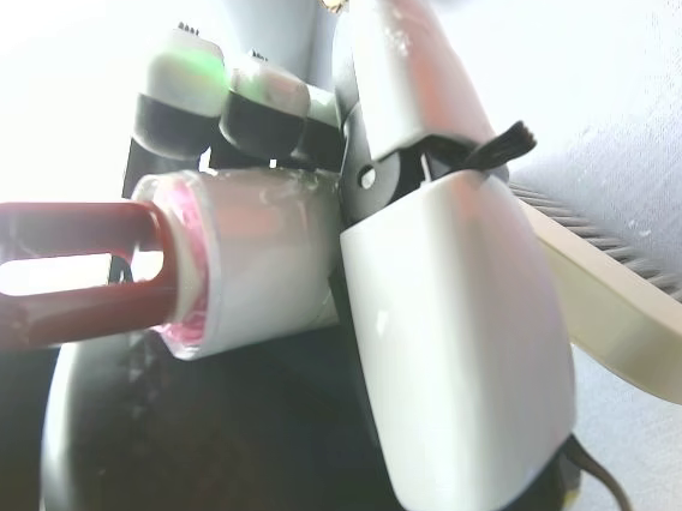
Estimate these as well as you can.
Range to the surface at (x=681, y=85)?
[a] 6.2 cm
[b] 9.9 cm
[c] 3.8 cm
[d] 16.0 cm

[d]

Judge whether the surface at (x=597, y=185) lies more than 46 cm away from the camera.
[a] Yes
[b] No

[b]

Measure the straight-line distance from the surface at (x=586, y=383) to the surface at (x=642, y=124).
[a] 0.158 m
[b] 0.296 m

[a]

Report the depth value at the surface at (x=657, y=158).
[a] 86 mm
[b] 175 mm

[b]

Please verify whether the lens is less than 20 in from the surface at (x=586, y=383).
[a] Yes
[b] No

[a]

